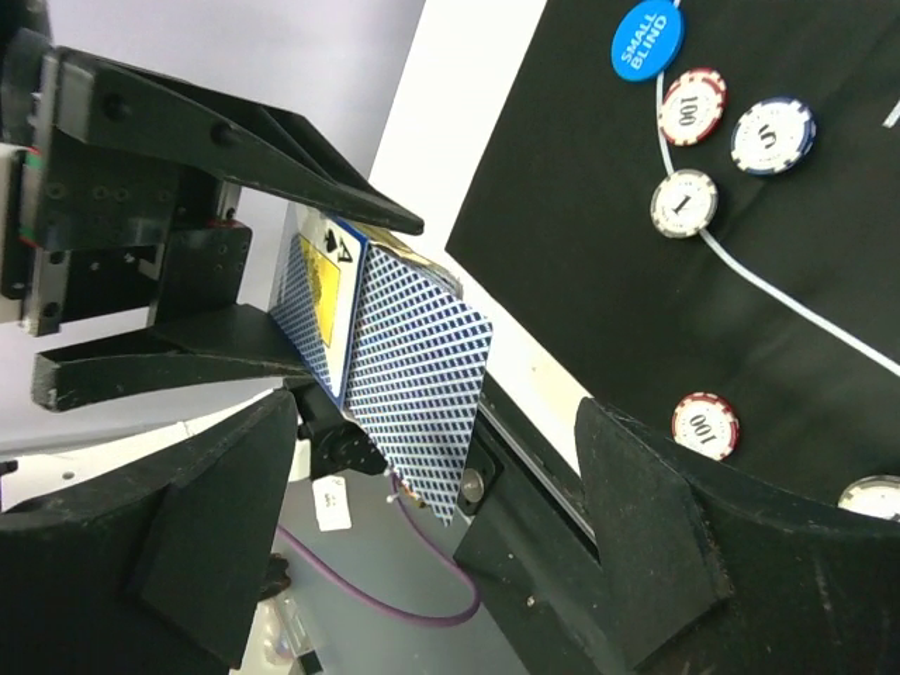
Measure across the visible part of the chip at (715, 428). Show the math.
True span ≈ 3.8 cm
Endpoints: (677, 409), (737, 439)
Apparent span = √((737 − 677)² + (439 − 409)²) = 67 px
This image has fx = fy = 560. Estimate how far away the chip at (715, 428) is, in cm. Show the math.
Distance from the camera = focal length × true span / apparent span = 560 × 3.8 / 67 = 31.8 cm
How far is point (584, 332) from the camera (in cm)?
41.2
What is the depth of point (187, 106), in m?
0.17
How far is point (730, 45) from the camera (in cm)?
32.2
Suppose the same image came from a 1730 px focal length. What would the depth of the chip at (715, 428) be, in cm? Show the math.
Distance from the camera = focal length × true span / apparent span = 1730 × 3.8 / 67 = 98.1 cm
